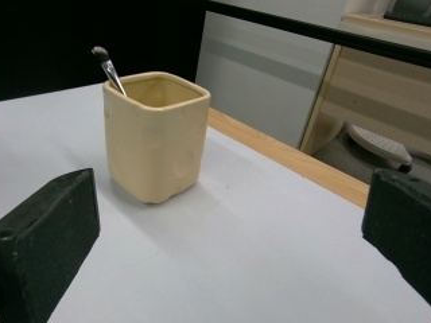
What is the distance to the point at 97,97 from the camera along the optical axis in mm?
494

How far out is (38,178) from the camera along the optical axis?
30.5cm

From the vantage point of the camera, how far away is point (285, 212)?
0.320 m

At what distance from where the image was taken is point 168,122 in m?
0.244

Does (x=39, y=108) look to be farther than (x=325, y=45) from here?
No

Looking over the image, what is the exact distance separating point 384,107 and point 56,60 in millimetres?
1414

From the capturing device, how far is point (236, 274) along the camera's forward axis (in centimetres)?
24.4

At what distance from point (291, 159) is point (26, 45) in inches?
46.88

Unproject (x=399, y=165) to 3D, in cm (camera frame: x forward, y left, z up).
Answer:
(168.4, -104.0, -1.9)

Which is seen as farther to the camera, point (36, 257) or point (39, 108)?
point (39, 108)

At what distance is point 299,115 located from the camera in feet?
4.799

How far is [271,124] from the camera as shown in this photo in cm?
158.2

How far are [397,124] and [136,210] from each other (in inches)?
50.10

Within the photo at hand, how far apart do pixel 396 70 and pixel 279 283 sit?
121.8cm

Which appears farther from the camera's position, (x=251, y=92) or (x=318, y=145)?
(x=318, y=145)

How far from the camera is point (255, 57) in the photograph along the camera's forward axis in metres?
1.506

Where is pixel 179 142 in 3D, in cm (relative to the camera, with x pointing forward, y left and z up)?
(26.5, 3.3, 1.8)
